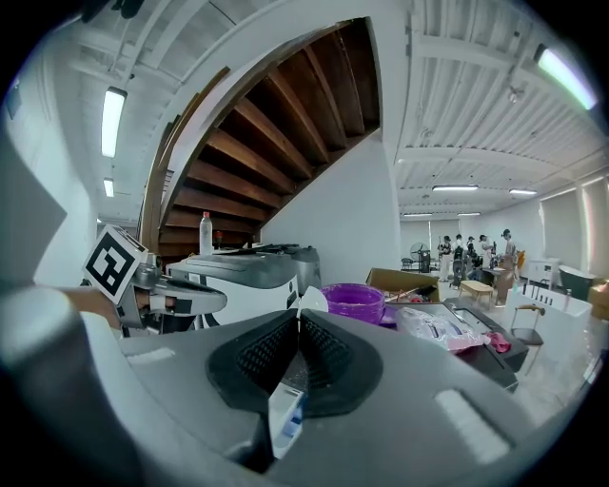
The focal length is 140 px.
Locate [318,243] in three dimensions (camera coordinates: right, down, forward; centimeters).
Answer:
(19.0, 3.7, 170.0)

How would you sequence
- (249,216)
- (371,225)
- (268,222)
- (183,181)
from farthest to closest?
(268,222), (249,216), (371,225), (183,181)

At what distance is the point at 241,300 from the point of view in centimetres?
48.5

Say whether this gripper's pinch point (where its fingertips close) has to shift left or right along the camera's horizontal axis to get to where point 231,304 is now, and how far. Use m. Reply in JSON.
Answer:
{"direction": "left", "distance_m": 0.257}

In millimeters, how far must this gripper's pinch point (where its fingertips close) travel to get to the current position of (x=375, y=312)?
236

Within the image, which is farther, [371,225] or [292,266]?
[371,225]

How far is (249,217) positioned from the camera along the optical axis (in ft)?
5.50

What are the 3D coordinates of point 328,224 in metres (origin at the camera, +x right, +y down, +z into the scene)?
(0.307, -0.185, 1.647)

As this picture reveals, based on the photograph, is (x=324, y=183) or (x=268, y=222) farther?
(x=268, y=222)

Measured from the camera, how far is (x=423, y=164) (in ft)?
6.25

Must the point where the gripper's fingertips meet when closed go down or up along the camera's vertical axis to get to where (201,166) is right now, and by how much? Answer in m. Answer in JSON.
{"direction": "up", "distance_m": 0.594}

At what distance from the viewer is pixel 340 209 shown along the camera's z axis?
5.230 feet

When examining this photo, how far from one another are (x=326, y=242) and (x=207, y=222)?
4.171 feet

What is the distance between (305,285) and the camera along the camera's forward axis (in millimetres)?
1185

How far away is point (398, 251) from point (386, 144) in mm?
1314

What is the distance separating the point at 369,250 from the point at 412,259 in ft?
13.01

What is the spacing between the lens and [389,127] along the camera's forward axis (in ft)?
3.81

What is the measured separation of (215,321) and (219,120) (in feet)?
3.36

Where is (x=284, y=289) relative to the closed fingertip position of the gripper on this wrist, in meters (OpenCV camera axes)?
(-0.070, 0.169, 0.513)

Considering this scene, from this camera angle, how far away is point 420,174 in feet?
7.47

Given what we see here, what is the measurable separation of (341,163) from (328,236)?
879 mm

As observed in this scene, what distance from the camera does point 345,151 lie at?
4.823 ft

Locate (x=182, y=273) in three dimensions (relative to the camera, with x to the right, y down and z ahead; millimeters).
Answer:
(-541, 152, 531)

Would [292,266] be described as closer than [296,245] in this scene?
Yes

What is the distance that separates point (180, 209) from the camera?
3.650 feet

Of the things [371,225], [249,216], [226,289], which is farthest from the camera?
[249,216]

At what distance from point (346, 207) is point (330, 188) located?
0.29 meters
